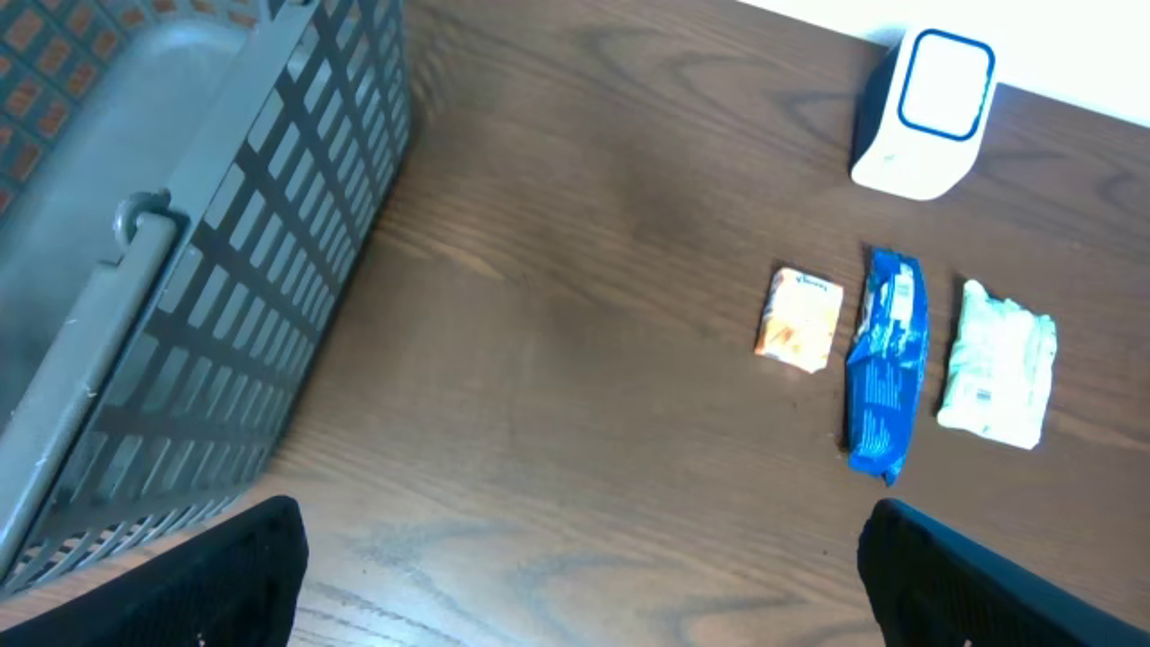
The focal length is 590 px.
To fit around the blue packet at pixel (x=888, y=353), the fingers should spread 6 centimetres.
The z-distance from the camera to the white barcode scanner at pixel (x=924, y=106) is 48 centimetres.
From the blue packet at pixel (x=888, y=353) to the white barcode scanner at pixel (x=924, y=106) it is 21 centimetres.
